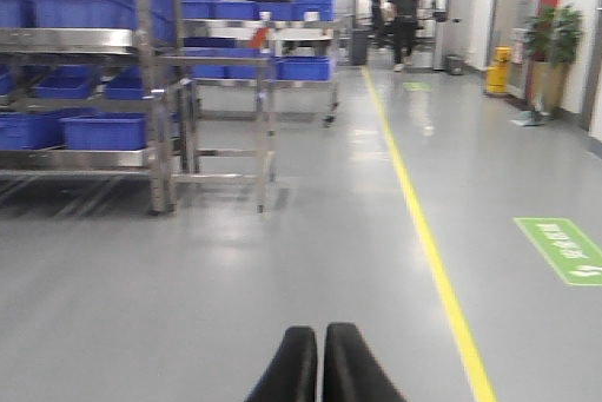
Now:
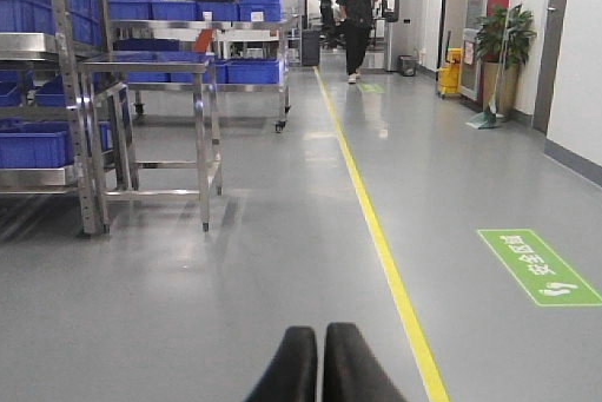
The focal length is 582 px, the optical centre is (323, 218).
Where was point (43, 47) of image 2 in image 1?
[124, 42]
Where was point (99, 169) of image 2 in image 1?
[168, 154]
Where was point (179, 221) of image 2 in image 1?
[236, 203]
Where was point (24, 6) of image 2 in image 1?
[112, 6]
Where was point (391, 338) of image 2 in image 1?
[429, 308]
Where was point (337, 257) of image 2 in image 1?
[381, 238]
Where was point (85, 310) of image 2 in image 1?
[158, 274]
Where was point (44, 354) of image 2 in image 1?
[126, 307]
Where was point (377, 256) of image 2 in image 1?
[419, 239]
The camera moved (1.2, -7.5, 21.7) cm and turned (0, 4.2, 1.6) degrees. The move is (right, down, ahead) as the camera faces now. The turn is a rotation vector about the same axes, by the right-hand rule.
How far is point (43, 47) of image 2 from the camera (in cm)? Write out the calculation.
Same point in image 1: (124, 42)
Lens distortion: small
Corrected for the turn = (124, 42) rotated by (0, -4.2, -1.6) degrees = (70, 43)
Disparity in x = 70 − 43 = 27 px
Pixels from centre = 70 − 323 = -253 px
Depth = (focal length × move right − pixels from centre × move ahead) ÷ disparity = (582 × 1.2 − (-253) × 21.7) ÷ 27 = (698.4 − (-5490.1)) ÷ 27 = 6188.5 ÷ 27 = 229.2 cm
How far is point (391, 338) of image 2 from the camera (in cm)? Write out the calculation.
Same point in image 1: (429, 308)
Lens distortion: small
Corrected for the turn = (429, 308) rotated by (0, -4.2, -1.6) degrees = (388, 305)
Disparity in y = 305 − 338 = -33 px
Pixels from centre = 305 − 218 = 87 px
Depth = (focal length × move down − pixels from centre × move ahead) ÷ disparity = (582 × (-7.5) − 87 × 21.7) ÷ (-33) = (-4365 − 1887.9) ÷ (-33) = -6252.9 ÷ (-33) = 189.5 cm
